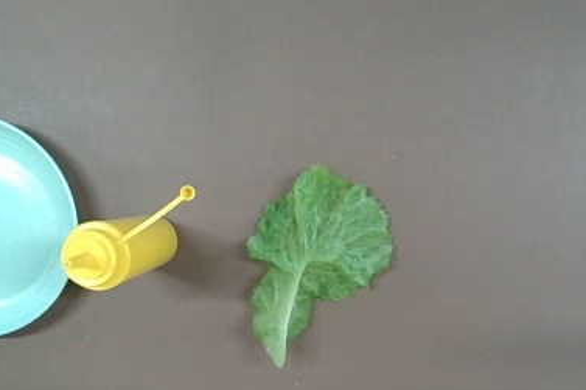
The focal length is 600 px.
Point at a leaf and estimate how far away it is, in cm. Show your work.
Location: (325, 238)
Edge pixels: (254, 303), (372, 196)
Span in pixels = √((372 - 254)² + (303 - 196)²) = 159 px
Actual span ≈ 14.2 cm
Distance from the camera = focal length · actual span / span in pixels = 600 · 14.2 / 159 = 53.6 cm
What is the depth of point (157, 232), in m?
0.489
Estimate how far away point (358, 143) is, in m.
0.530
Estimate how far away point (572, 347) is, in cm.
54.7
